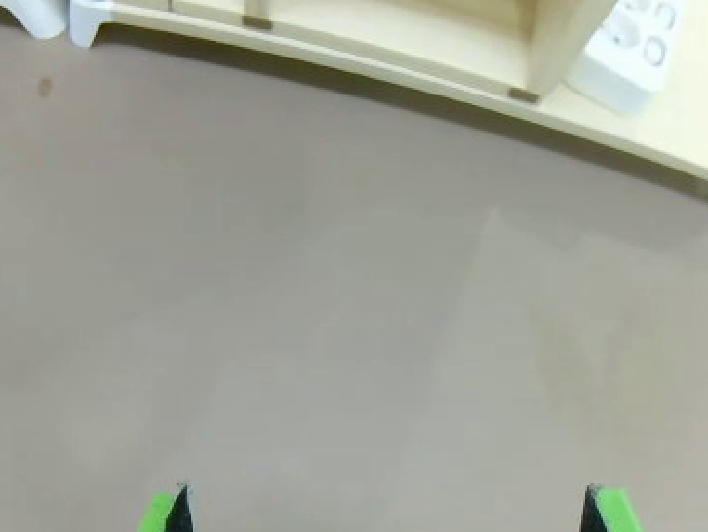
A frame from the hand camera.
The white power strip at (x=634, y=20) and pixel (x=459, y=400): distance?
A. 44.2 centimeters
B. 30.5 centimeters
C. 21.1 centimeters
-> B.
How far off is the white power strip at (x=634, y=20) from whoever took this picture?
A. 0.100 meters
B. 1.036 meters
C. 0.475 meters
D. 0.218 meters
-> C.
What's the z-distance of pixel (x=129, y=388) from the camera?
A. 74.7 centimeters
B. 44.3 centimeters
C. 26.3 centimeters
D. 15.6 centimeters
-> B.
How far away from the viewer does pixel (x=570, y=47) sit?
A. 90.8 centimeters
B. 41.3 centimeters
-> B.
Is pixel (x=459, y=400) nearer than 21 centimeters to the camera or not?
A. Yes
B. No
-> B.
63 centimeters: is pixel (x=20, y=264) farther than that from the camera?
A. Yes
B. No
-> B.
